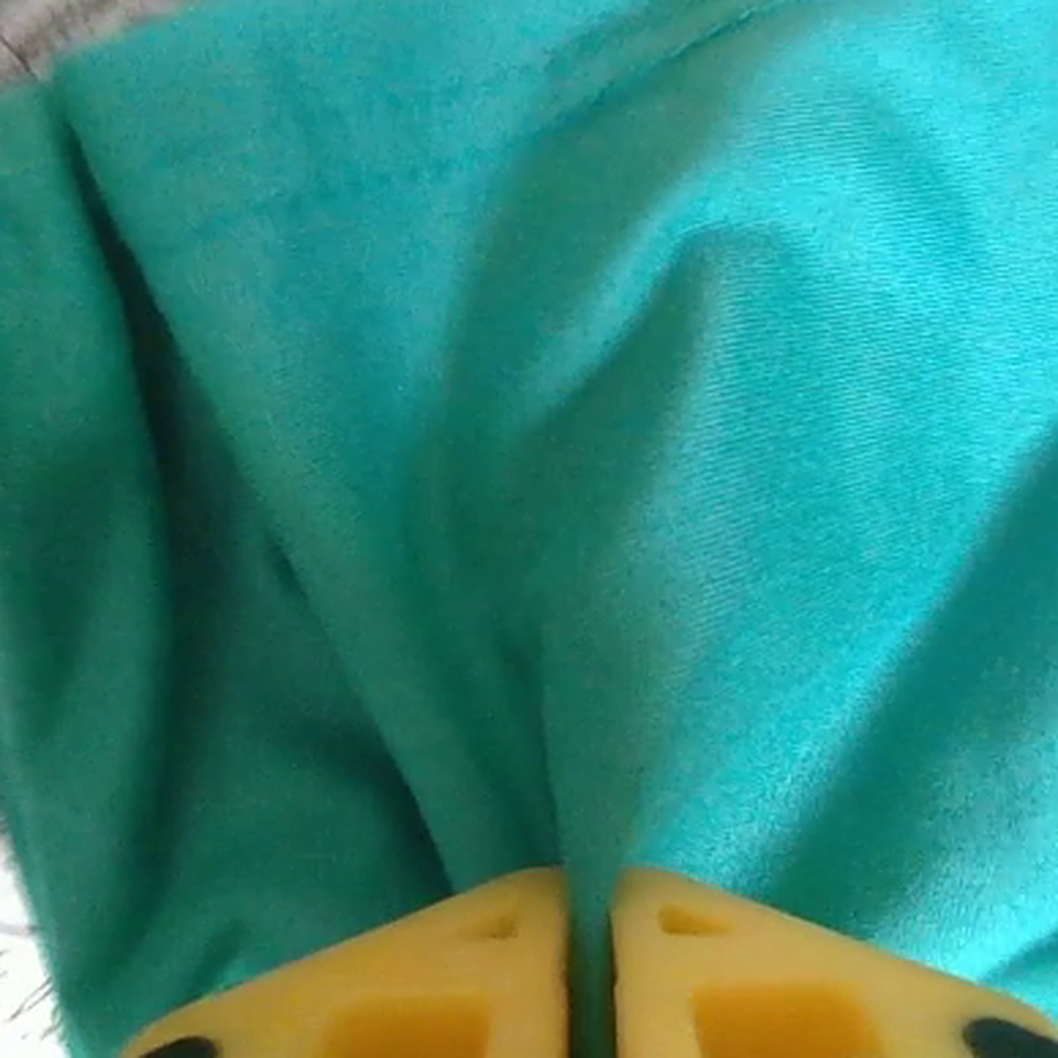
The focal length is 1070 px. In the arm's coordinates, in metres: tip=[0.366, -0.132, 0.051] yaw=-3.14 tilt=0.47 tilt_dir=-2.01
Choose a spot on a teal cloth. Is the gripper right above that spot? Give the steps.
Teal cloth: at (783, 413)
Spot straight below the gripper: (545, 832)
Error right in the picture ≈ 0.028 m
Error up in the picture ≈ 0.046 m
Picture right, in the arm's axes = (cos(yaw), sin(yaw)) = (cos(-3.14), sin(-3.14)) = (-1.000, -0.002)
Picture up, in the arm's axes = (-sin(yaw), cos(yaw)) = (0.002, -1.000)
Move = error right × picture right + error up × picture up = 0.028 × (-1.000, -0.002) + 0.046 × (0.002, -1.000) = (-0.028, -0.046) m
Goal = tip + move = (0.366, -0.132) + (-0.028, -0.046) = (0.338, -0.178) m
Length of the move = √((-0.028)² + (-0.046)²) = 0.054 m
Lined up (within 0.02 m)? 0.054 ≥ 0.02, so no
